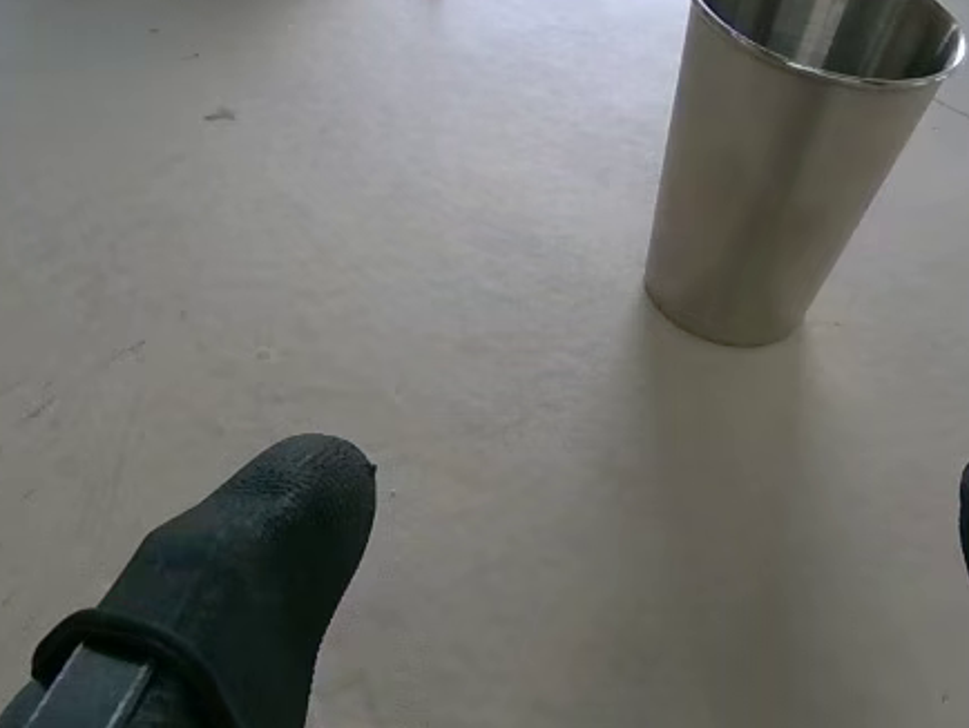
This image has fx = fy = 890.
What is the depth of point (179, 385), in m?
0.189
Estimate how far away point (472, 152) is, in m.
0.263
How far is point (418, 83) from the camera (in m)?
0.283
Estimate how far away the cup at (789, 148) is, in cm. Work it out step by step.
Actual size ≈ 5.1 cm
Endpoints: (667, 131), (893, 164)
Size in pixels = √((893 − 667)² + (164 − 131)²) = 228 px
Depth = focal length × actual size / size in pixels = 890 × 5.1 / 228 = 19.9 cm
